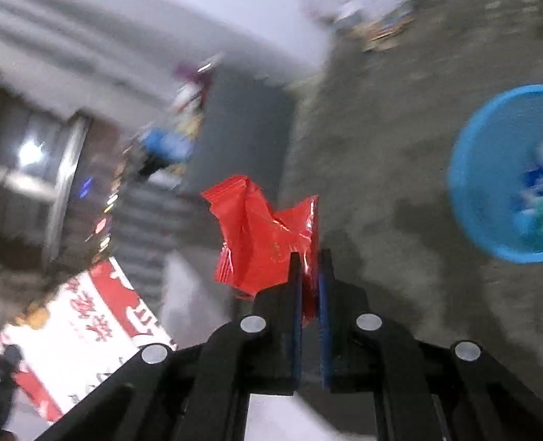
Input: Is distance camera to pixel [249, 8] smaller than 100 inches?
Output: yes
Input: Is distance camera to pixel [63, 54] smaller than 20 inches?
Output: no
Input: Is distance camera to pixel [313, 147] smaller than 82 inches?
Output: yes
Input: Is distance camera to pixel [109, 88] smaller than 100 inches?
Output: yes
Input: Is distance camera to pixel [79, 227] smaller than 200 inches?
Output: yes
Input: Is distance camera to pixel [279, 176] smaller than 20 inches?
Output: no
